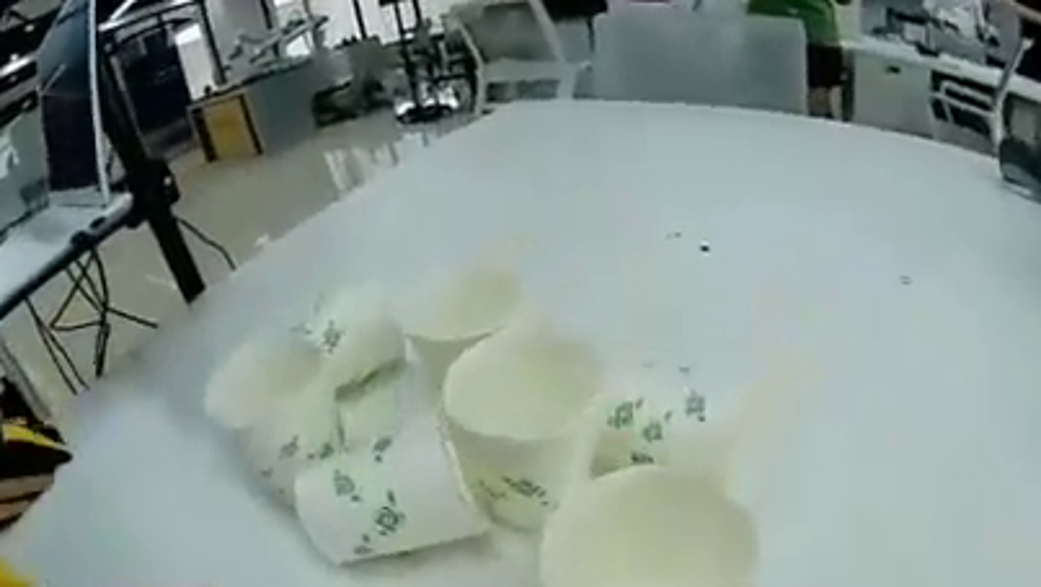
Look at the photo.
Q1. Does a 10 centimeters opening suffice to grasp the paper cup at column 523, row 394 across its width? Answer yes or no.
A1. yes

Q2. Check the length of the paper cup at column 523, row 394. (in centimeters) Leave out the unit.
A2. 10.1

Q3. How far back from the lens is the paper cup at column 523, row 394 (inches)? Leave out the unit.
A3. 9.5

